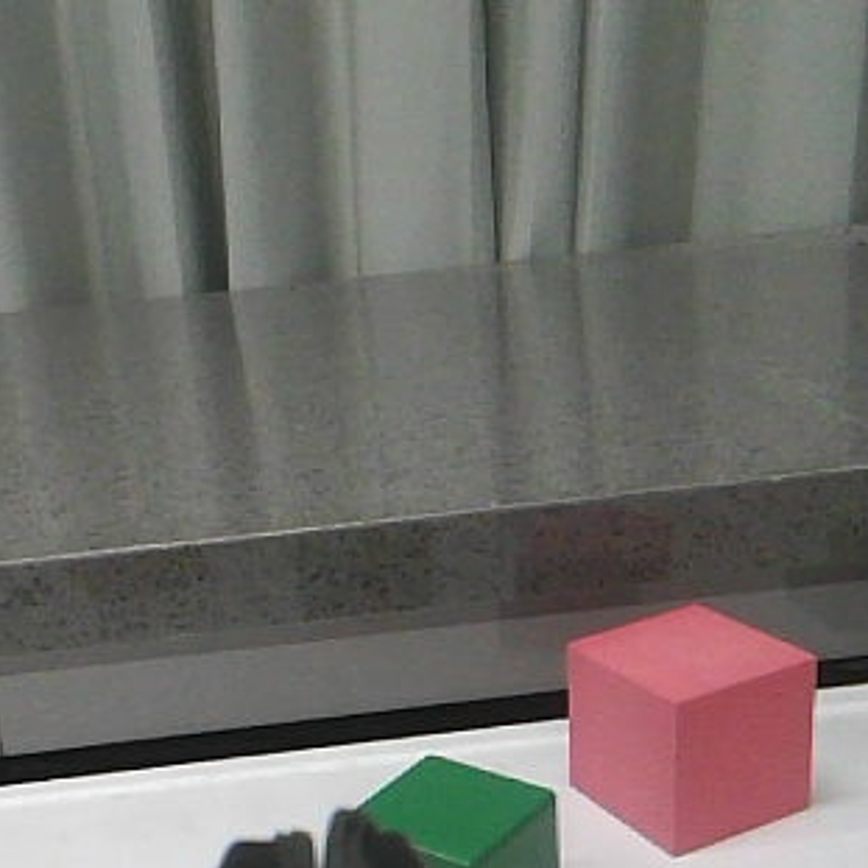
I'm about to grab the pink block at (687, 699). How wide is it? 3 in
